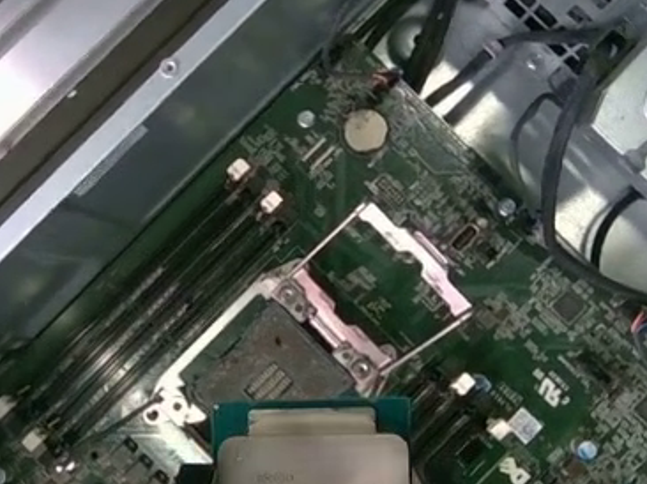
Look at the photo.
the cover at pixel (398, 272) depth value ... 32.5 centimeters.
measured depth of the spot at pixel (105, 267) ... 32.1 centimeters.
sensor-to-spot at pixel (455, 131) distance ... 33.0 centimeters.
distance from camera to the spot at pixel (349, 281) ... 32.4 centimeters.
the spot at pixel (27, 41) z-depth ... 34.6 centimeters.
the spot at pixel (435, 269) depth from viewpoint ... 31.7 centimeters.
